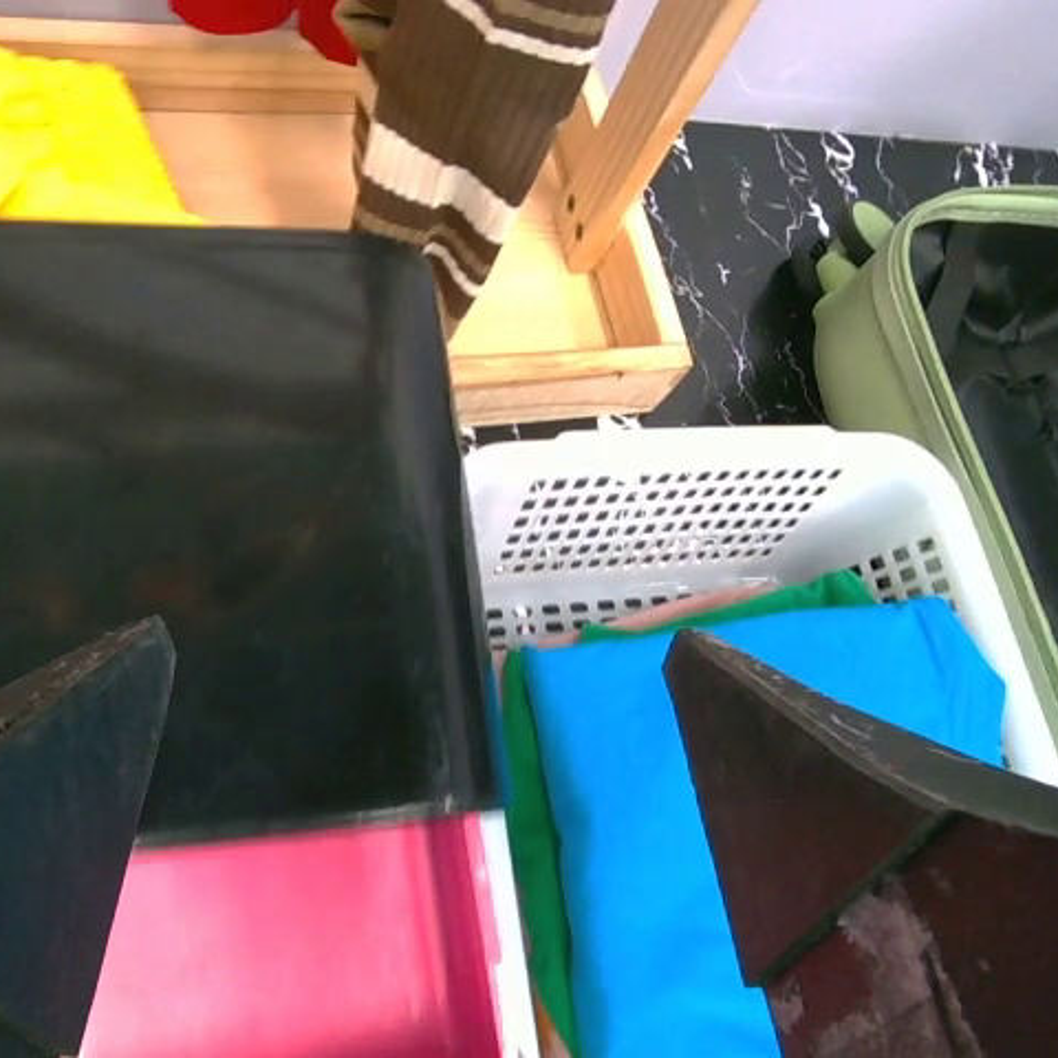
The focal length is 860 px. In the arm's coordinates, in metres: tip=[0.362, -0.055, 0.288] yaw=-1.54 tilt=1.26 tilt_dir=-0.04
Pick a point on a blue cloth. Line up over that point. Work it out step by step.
Blue cloth: pixel (660, 990)
Spot straight below the gripper: (354, 733)
Gap right in the picture ≈ 0.126 m
Gap up in the picture ≈ -0.072 m
Picture right, in the arm's axes = (cos(yaw), sin(yaw)) = (cos(-1.54), sin(-1.54)) = (0.031, -1.000)
Picture up, in the arm's axes = (-sin(yaw), cos(yaw)) = (1.000, 0.031)
Move = gap right · picture right + gap up · picture up = 0.126 · (0.031, -1.000) + (-0.072) · (1.000, 0.031) = (-0.068, -0.128) m
New position = tip + move = (0.362, -0.055) + (-0.068, -0.128) = (0.294, -0.183) m
Length of the move = √((-0.068)² + (-0.128)²) = 0.145 m
Lined up to begin with (within 0.02 m)? 0.145 ≥ 0.02, so no
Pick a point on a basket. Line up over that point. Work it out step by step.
Basket: pixel (600, 527)
Spot straight below the gripper: (354, 733)
Gap right in the picture ≈ 0.132 m
Gap up in the picture ≈ 0.126 m
Picture right, in the arm's axes = (cos(yaw), sin(yaw)) = (cos(-1.54), sin(-1.54)) = (0.031, -1.000)
Picture up, in the arm's axes = (-sin(yaw), cos(yaw)) = (1.000, 0.031)
Move = gap right · picture right + gap up · picture up = 0.132 · (0.031, -1.000) + 0.126 · (1.000, 0.031) = (0.130, -0.128) m
New position = tip + move = (0.362, -0.055) + (0.130, -0.128) = (0.492, -0.183) m
Length of the move = √(0.130² + (-0.128)²) = 0.182 m
Lined up to begin with (within 0.02 m)? 0.182 ≥ 0.02, so no
